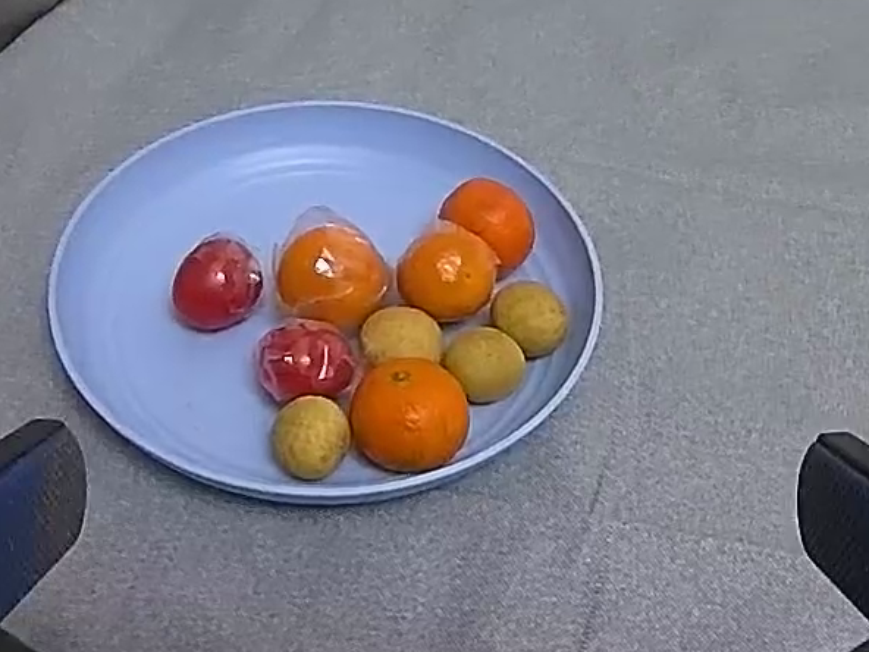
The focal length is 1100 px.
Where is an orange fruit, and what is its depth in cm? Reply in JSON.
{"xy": [410, 416], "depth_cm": 33.6}
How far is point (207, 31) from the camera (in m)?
0.55
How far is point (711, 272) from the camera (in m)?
0.43
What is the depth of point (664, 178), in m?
0.47
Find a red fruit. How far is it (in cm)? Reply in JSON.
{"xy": [215, 291], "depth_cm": 37.9}
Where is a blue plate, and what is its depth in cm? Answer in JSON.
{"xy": [173, 389], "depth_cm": 36.7}
